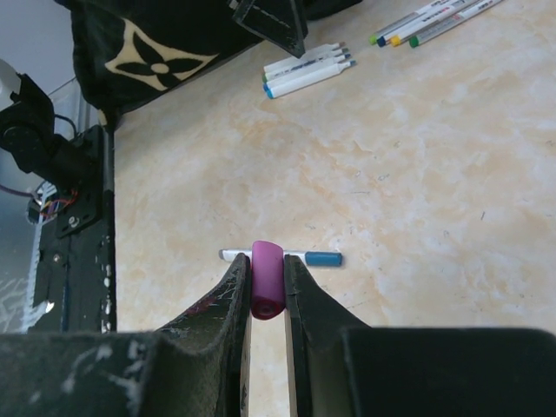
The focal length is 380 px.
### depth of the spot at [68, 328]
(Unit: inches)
Around 16 inches.

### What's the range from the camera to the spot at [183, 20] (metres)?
The camera is 0.48 metres from the spot at [183, 20].

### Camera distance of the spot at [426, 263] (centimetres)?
Around 29 centimetres.

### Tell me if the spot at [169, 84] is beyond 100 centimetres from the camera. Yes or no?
No.

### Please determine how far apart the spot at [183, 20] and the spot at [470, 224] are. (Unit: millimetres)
That's roughly 415 millimetres.

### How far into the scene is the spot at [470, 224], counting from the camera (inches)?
12 inches from the camera.

